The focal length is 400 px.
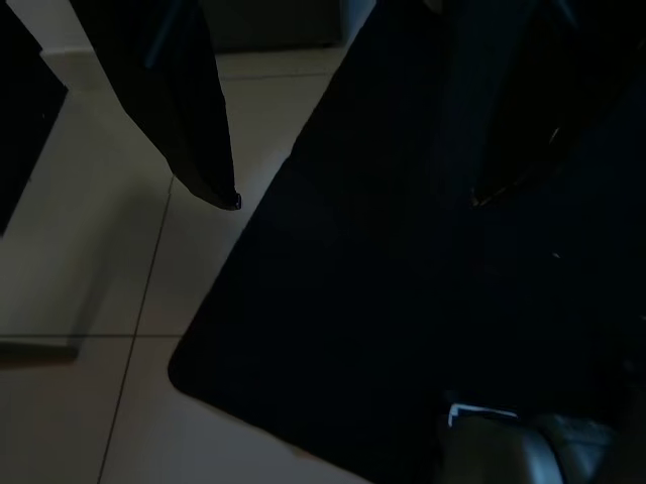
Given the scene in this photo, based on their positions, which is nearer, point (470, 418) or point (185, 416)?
point (470, 418)

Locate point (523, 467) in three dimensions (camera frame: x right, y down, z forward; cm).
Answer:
(11.2, 12.2, 22.1)

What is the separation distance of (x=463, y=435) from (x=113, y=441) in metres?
0.531

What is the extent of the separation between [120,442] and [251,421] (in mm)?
204

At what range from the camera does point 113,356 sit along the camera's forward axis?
2.182ft

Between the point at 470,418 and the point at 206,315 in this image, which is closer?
the point at 470,418

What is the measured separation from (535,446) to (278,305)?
0.492 meters

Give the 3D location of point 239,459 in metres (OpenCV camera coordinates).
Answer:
(-0.120, 0.300, 0.565)

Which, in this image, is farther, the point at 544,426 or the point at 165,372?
the point at 165,372

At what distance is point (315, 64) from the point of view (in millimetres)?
954

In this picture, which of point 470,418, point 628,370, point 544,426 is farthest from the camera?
point 628,370

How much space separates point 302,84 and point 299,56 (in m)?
0.101

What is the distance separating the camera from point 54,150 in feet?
2.978

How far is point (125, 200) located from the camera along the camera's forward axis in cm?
82.9

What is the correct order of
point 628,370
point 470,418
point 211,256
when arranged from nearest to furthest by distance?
point 470,418, point 628,370, point 211,256

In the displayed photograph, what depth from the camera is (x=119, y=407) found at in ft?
2.045

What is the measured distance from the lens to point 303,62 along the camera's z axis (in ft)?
3.159

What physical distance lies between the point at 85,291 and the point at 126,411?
0.250 m

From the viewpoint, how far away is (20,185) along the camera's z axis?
86.2 centimetres

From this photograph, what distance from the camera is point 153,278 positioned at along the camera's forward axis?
731 mm

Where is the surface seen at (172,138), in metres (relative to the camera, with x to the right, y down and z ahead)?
(-0.031, -0.023, 0.081)

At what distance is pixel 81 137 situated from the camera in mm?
917

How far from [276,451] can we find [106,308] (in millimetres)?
399
